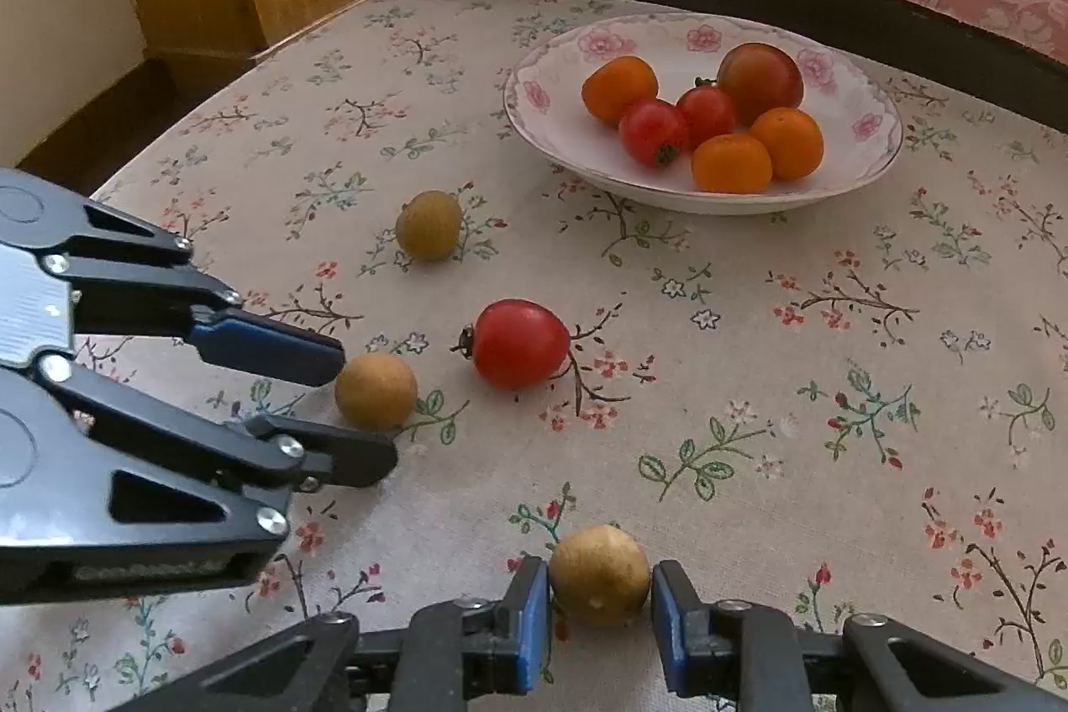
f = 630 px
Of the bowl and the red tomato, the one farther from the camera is the bowl.
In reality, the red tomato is 31 mm wide.
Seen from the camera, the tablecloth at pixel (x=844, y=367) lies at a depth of 207 mm.
